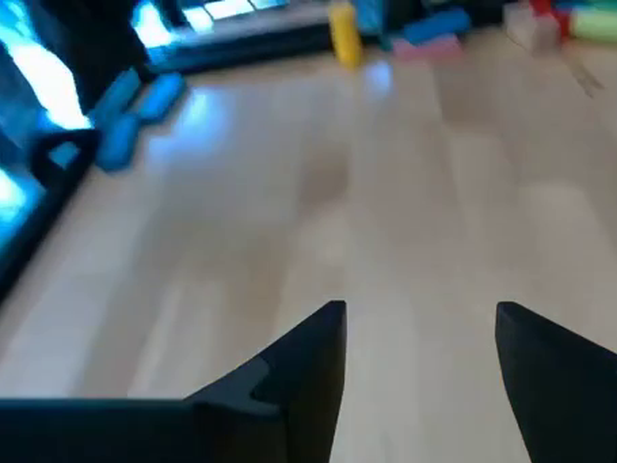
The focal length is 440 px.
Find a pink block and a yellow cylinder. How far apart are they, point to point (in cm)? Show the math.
Pink block: at (442, 48), depth: about 51.2 cm
Yellow cylinder: at (343, 33), depth: about 51.2 cm
Offset across the image: about 11.7 cm
Depth offset = 51.2 - 51.2 = 0.0 cm
Total distance = sqrt(offset across the image^2 + depth offset^2) = sqrt(11.7^2 + 0.0^2) = 11.7 cm
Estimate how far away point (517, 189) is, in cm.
34.5
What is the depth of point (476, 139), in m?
0.396
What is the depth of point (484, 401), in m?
0.241
